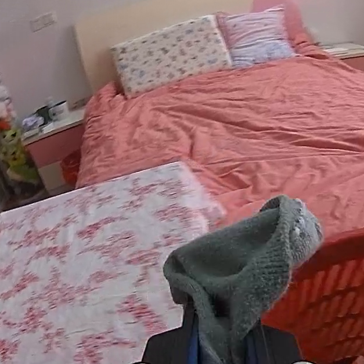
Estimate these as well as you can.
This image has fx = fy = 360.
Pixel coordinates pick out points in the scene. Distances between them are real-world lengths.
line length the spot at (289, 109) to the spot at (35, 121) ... 150.8cm
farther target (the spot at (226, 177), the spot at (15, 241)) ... the spot at (226, 177)
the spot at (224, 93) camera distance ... 173.7cm
